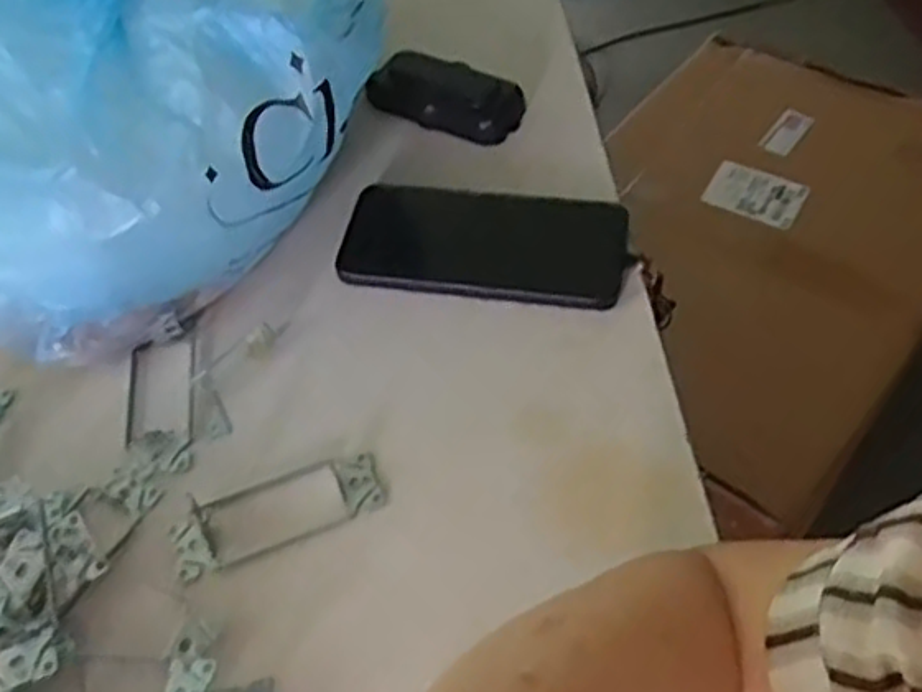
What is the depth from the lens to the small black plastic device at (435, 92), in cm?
63.6
